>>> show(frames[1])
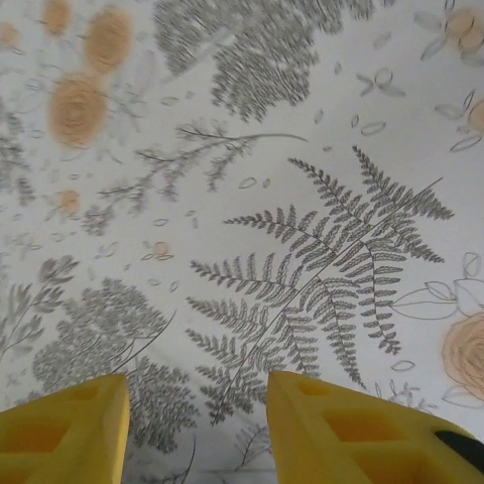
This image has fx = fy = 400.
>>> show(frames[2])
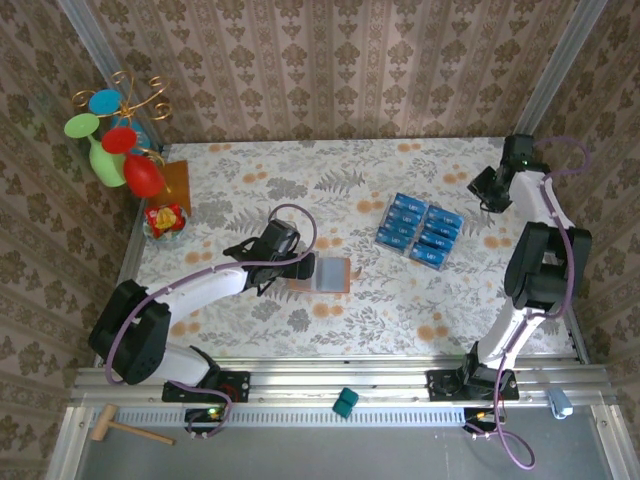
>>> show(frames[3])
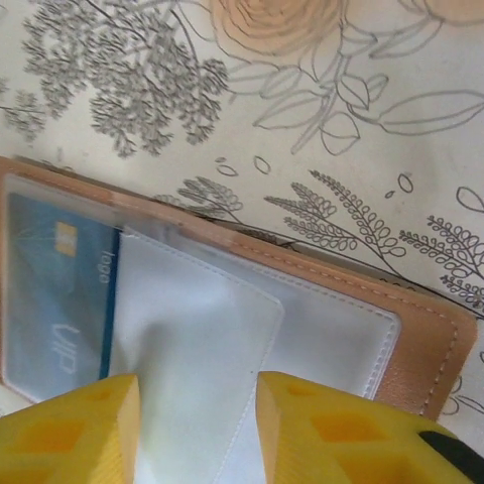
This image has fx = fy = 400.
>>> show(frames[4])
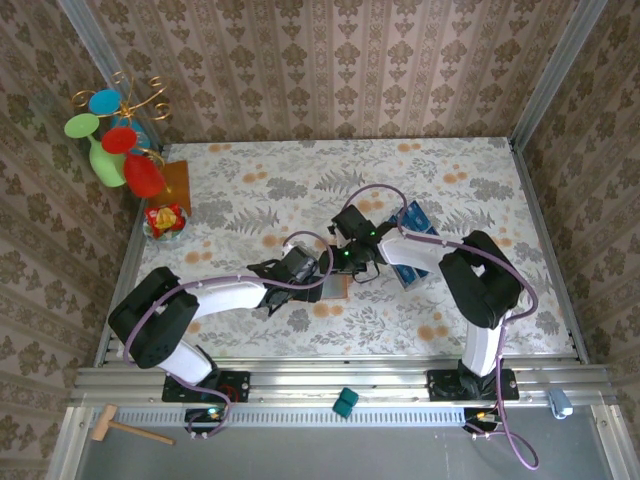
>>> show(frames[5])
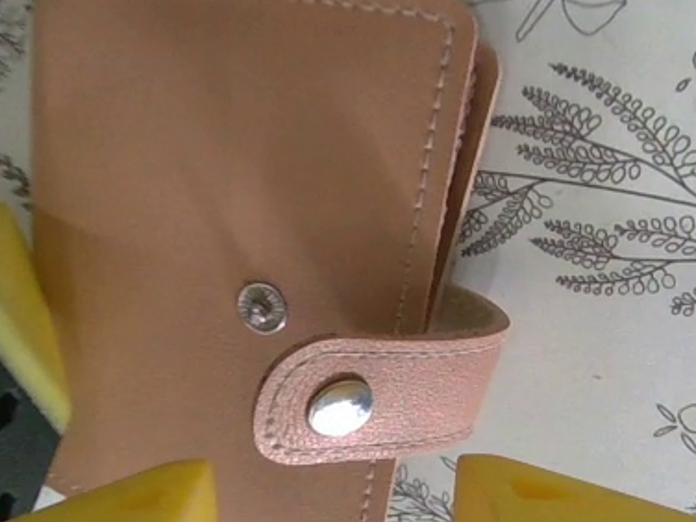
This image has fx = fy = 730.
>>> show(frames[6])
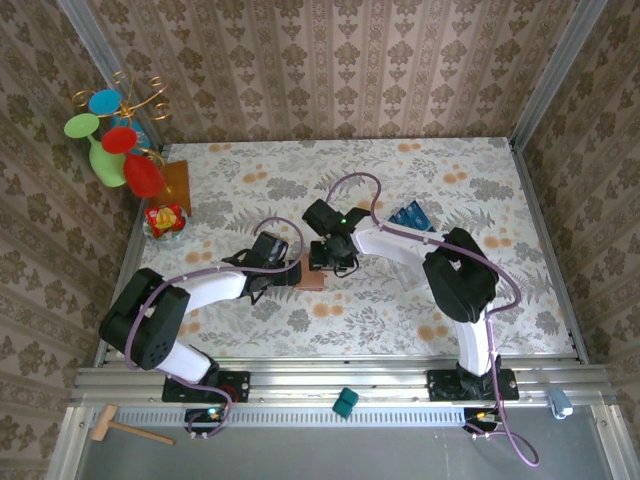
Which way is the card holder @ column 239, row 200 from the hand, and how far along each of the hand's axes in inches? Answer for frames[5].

left by 0.6; up by 0.9; forward by 1.6

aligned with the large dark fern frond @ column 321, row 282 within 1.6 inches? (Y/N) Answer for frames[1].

N

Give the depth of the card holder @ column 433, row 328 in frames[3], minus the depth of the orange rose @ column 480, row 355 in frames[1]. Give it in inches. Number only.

-2.9

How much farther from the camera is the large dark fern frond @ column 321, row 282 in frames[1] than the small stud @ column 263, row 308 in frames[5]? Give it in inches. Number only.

2.5

